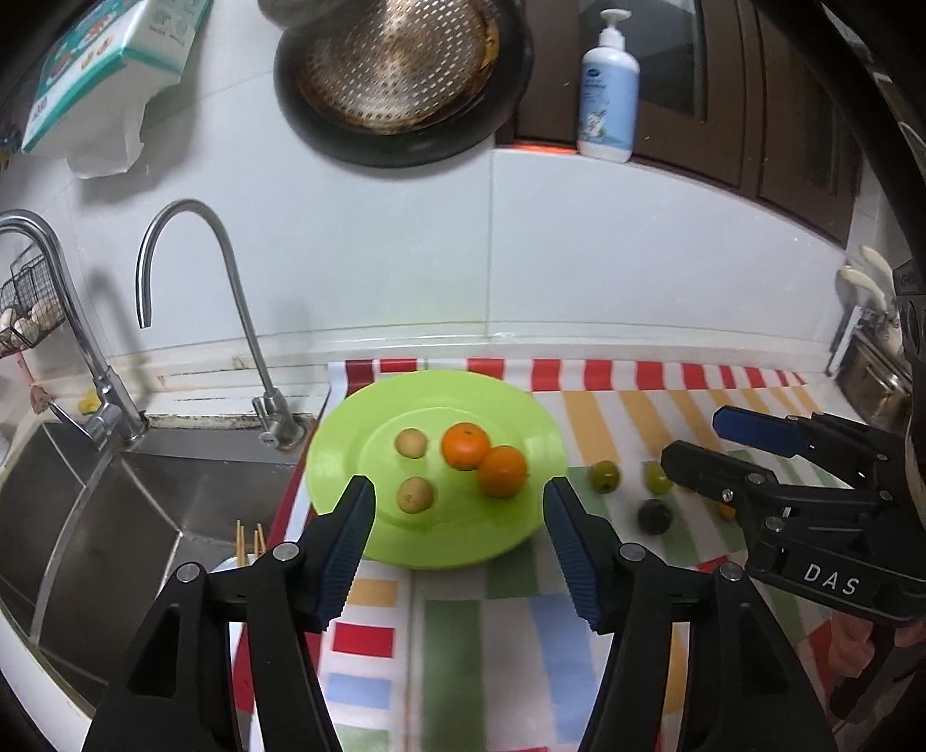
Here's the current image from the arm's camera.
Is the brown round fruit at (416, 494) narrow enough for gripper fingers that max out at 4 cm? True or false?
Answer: true
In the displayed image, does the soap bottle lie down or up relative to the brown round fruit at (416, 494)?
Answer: up
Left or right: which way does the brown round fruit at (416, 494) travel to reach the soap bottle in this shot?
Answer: right
